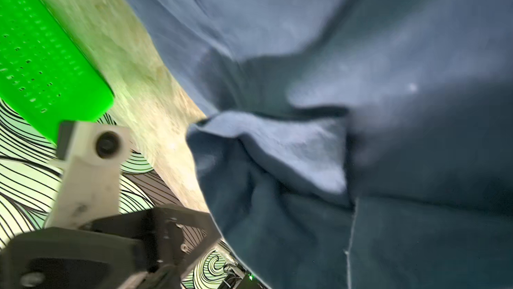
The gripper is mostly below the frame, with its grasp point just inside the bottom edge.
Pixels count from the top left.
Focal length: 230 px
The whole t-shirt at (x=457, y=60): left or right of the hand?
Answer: The answer is right.
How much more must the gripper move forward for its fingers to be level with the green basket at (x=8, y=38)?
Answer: About 22.5 cm along the axis.
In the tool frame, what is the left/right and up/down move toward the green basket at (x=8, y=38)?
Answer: Move 32.2 cm left and 6.9 cm up.
